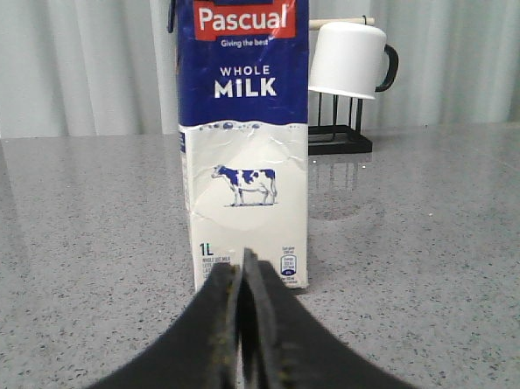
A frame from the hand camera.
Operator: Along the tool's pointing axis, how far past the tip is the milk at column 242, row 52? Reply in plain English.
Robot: About 15 centimetres, forward only.
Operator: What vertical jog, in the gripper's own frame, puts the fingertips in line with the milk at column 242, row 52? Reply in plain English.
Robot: Go 6 centimetres up.
